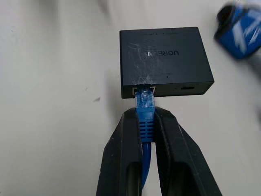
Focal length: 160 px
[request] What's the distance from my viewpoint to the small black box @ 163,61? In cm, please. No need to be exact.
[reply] 10 cm
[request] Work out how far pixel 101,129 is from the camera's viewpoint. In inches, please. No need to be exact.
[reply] 6 in
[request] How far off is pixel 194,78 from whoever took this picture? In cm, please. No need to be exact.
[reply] 9 cm
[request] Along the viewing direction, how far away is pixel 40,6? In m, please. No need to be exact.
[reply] 0.17 m
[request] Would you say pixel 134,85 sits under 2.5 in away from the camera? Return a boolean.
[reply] False
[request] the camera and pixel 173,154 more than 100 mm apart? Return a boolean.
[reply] False
